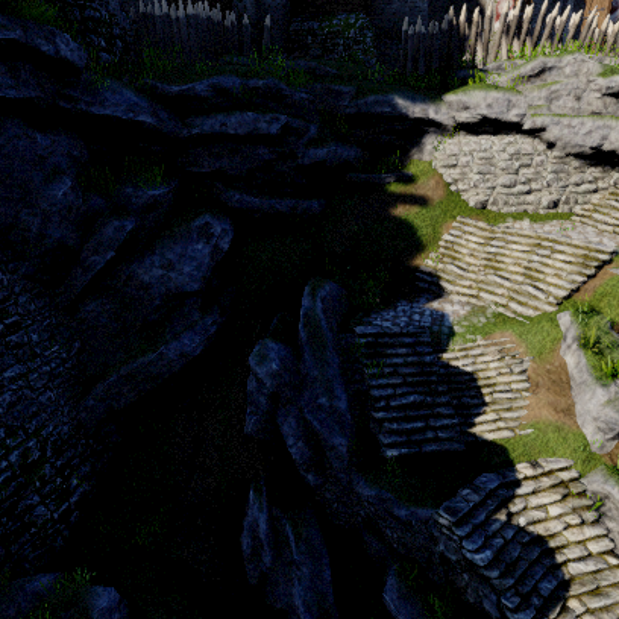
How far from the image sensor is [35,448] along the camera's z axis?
1194 cm

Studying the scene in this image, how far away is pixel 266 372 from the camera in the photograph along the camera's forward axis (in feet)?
40.0

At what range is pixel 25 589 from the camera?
9.94m

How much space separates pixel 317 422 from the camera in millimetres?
12209

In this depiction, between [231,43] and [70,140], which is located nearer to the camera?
[70,140]

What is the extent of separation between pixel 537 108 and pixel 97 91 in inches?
574

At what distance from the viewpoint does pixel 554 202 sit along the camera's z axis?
61.6ft

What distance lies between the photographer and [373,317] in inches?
594

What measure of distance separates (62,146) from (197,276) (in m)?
4.38

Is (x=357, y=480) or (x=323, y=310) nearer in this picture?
(x=357, y=480)

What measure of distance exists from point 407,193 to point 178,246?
9.36 m

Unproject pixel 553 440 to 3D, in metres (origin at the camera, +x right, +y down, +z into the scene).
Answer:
(6.21, 3.38, 11.75)

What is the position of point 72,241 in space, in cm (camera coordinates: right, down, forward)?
(-591, -158, 1275)

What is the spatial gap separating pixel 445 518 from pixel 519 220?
12.5m

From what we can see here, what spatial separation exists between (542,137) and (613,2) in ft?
33.4

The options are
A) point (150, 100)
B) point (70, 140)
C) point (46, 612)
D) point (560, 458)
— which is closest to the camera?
point (46, 612)

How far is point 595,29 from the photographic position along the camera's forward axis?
19855 millimetres

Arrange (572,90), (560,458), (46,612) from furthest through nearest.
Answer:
(572,90)
(560,458)
(46,612)

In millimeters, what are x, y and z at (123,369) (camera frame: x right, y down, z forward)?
(-5106, 1750, 13585)

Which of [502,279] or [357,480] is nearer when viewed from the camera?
[357,480]

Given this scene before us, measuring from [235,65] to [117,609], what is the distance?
15.4 m

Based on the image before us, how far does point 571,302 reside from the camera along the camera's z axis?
14.1m

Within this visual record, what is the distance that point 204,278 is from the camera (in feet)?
46.6
